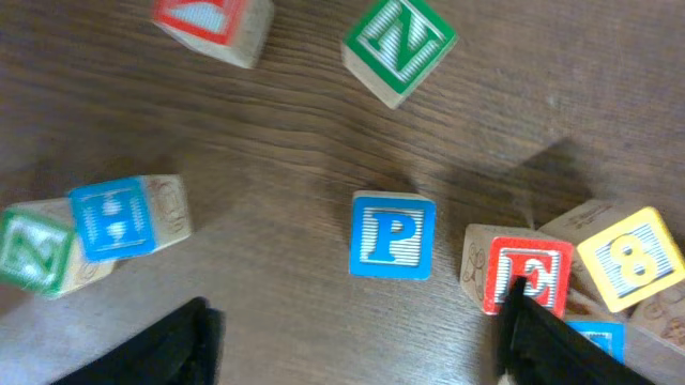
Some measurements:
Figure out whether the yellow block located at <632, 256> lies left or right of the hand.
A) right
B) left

A

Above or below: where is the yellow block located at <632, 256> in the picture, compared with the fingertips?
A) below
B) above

B

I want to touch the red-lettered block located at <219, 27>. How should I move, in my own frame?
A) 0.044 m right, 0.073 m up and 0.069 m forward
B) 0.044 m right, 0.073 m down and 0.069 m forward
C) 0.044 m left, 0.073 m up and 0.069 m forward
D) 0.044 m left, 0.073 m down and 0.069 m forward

C

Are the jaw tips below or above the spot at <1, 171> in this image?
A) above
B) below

B

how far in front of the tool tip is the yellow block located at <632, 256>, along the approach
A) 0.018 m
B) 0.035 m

B

